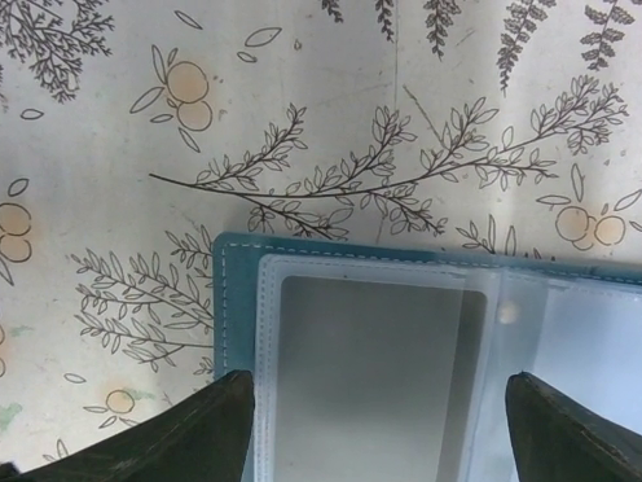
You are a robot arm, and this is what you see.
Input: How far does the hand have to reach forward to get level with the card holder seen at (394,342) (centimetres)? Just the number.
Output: 1.2
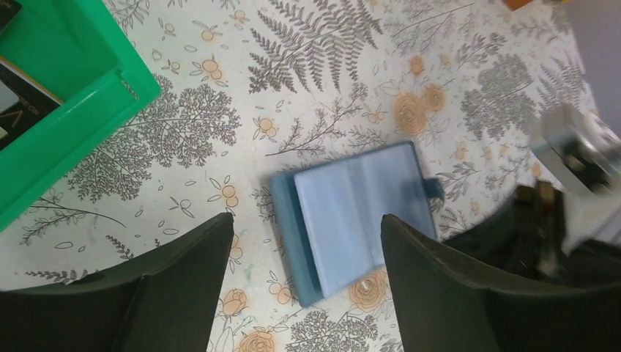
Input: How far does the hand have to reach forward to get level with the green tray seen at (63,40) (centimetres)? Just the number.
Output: 10.5
